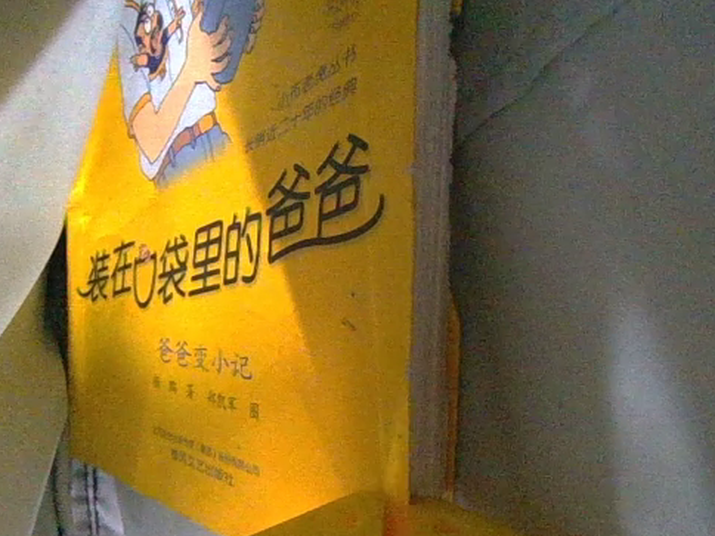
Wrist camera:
Need the farther of the spot at pixel x=393, y=275 and the yellow book at x=260, y=313 from the camera.
The yellow book at x=260, y=313
I'd like the distance from the camera to the spot at pixel x=278, y=154. I need it in cm.
11.3 centimeters
The spot at pixel x=274, y=58 is further than the spot at pixel x=406, y=356 by how much? I need it in cm.
2.7 centimeters
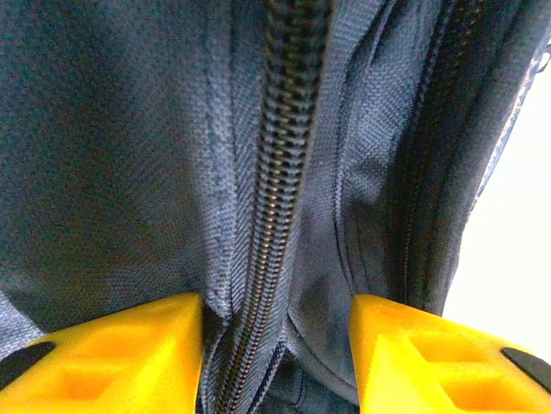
Need the farther of the spot at pixel x=16, y=128 and the spot at pixel x=442, y=211 from the camera.
The spot at pixel x=442, y=211
I'd like the distance from the camera to the spot at pixel x=458, y=23. I need it in cm.
7.8 centimeters
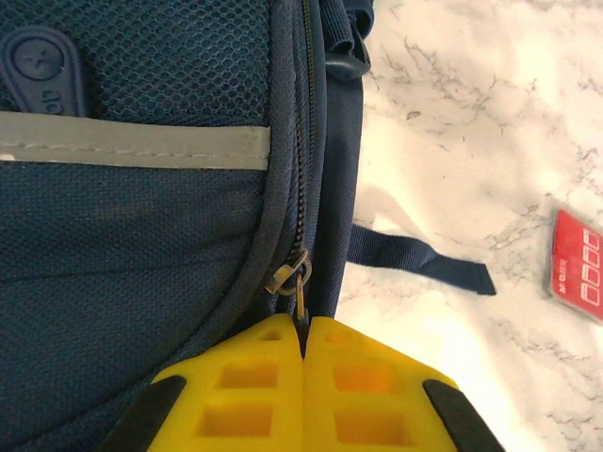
Need the farther of the spot at pixel x=54, y=411 and the spot at pixel x=392, y=189 from the camera.
The spot at pixel x=392, y=189
I'd like the distance from the camera to the loose strap at x=419, y=260. I need it in cm.
23.9 centimeters
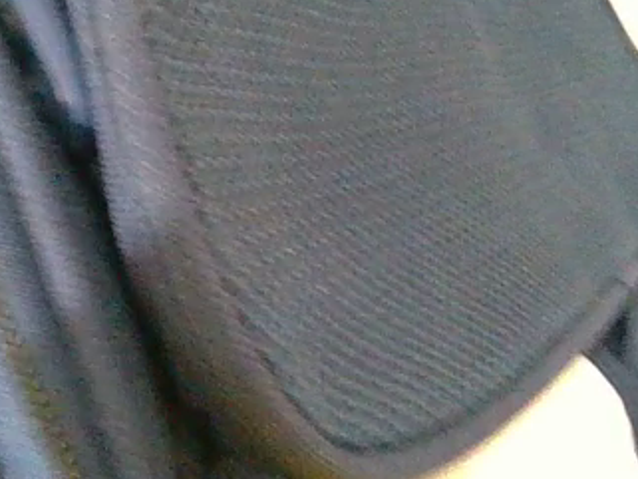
I'd like the distance from the camera to the spot at pixel x=227, y=265. I need it in cm.
8.5 centimeters
